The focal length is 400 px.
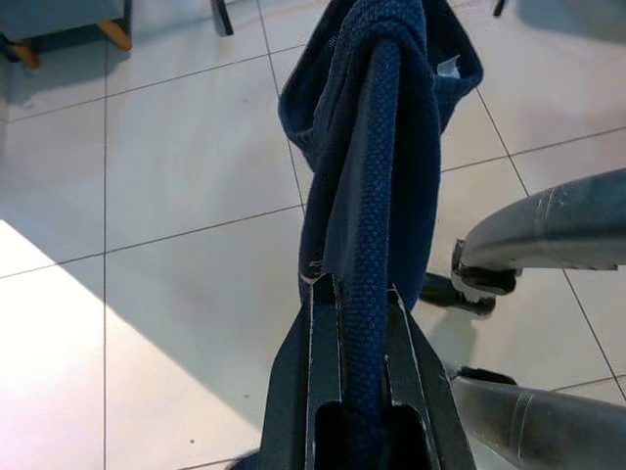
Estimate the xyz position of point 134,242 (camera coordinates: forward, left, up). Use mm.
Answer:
(1001, 461, -21)

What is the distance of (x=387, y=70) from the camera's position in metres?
0.093

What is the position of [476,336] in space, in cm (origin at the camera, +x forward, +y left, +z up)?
(85.1, -34.4, -22.0)

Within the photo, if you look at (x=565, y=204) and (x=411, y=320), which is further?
(x=565, y=204)

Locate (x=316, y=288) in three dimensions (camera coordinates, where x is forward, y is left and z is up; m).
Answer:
(0.087, 0.000, -0.012)

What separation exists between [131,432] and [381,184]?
3.180 feet

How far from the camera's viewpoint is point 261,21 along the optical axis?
1.262m

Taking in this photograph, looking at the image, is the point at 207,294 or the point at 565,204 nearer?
the point at 565,204

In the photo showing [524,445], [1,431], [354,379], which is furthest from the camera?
[1,431]

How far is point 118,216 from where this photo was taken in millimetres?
1028

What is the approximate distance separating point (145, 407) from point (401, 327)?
0.948 meters

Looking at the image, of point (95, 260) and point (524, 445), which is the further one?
point (95, 260)

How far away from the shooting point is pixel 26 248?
1012mm

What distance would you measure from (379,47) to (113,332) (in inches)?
39.45

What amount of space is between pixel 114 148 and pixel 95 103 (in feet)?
0.601

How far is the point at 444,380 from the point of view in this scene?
70mm

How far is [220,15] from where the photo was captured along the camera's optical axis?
1.211 m

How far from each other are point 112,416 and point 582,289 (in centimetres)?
106.8

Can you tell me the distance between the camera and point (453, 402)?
0.220ft

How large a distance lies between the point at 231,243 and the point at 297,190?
21.6cm

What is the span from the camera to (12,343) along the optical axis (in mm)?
928

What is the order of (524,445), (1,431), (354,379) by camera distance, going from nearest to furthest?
(354,379), (524,445), (1,431)

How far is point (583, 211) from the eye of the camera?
36.2 centimetres
